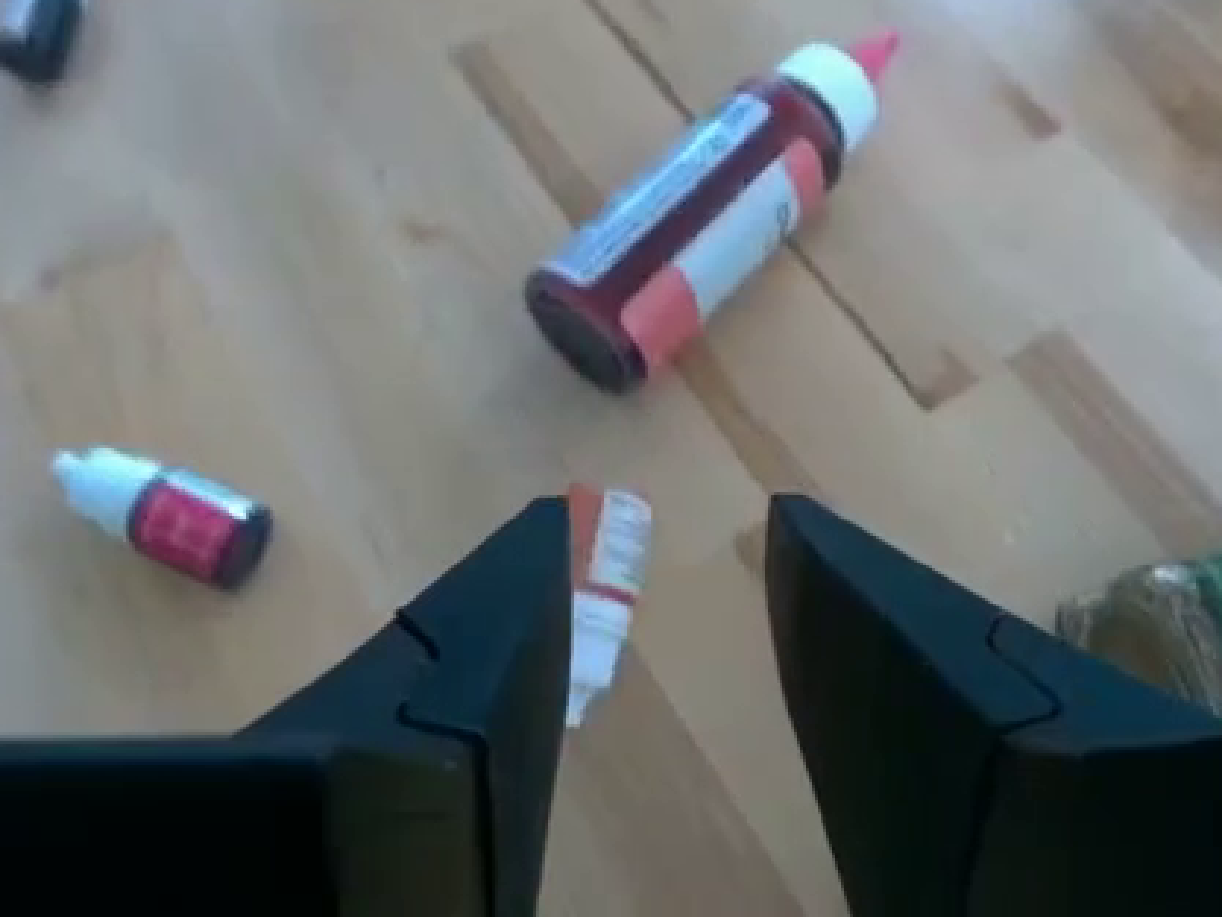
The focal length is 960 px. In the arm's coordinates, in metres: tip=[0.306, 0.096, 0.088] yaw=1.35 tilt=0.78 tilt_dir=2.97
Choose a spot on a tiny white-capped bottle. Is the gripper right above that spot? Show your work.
Tiny white-capped bottle: at (602, 581)
Spot straight below the gripper: (669, 664)
Error right in the picture ≈ -0.013 m
Error up in the picture ≈ 0.014 m
Picture right, in the arm's axes = (cos(yaw), sin(yaw)) = (cos(1.35), sin(1.35)) = (0.219, 0.976)
Picture up, in the arm's axes = (-sin(yaw), cos(yaw)) = (-0.976, 0.219)
Move = error right × picture right + error up × picture up = -0.013 × (0.219, 0.976) + 0.014 × (-0.976, 0.219) = (-0.017, -0.010) m
Target = tip + move = (0.306, 0.096) + (-0.017, -0.010) = (0.289, 0.086) m
Distance to move = √((-0.017)² + (-0.010)²) = 0.01972 m
Lined up (within 0.02 m)? 0.01972 < 0.02, so yes
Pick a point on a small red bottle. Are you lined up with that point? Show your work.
Small red bottle: at (171, 520)
Spot straight below the gripper: (669, 664)
Error right in the picture ≈ -0.100 m
Error up in the picture ≈ 0.026 m
Picture right, in the arm's axes = (cos(yaw), sin(yaw)) = (cos(1.35), sin(1.35)) = (0.219, 0.976)
Picture up, in the arm's axes = (-sin(yaw), cos(yaw)) = (-0.976, 0.219)
Move = error right × picture right + error up × picture up = -0.100 × (0.219, 0.976) + 0.026 × (-0.976, 0.219) = (-0.047, -0.092) m
Target = tip + move = (0.306, 0.096) + (-0.047, -0.092) = (0.259, 0.004) m
Distance to move = √((-0.047)² + (-0.092)²) = 0.103 m
Lined up (within 0.02 m)? 0.103 ≥ 0.02, so no
